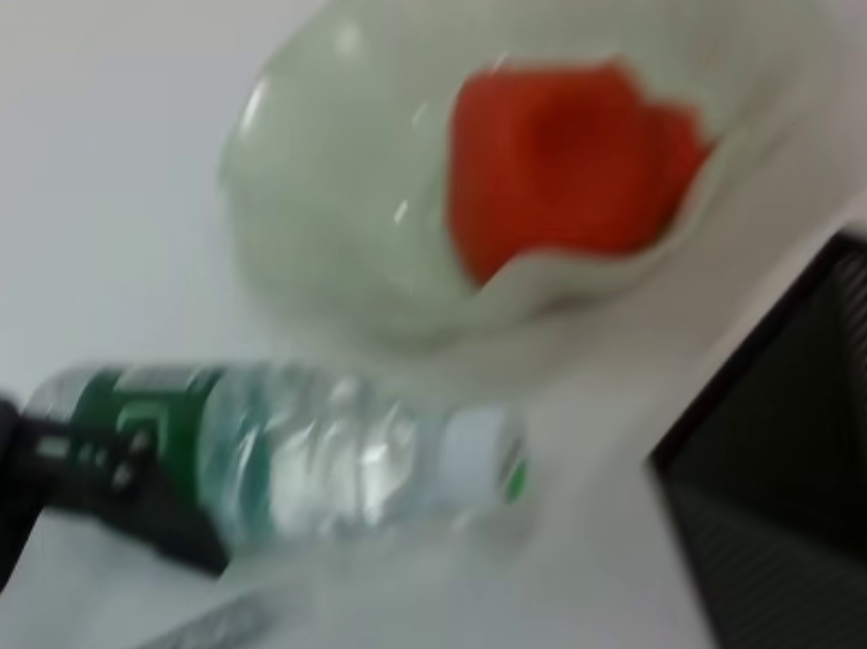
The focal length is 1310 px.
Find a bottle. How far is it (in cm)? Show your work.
Location: (292, 451)
Edge pixels: (274, 363), (279, 540)
Size in pixels = √((279 - 274)² + (540 - 363)²) = 177 px
Actual size ≈ 5.7 cm
Depth = focal length · actual size / size in pixels = 1310 · 5.7 / 177 = 42.2 cm
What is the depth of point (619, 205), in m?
0.422
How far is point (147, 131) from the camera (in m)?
0.642
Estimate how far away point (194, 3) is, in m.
0.693
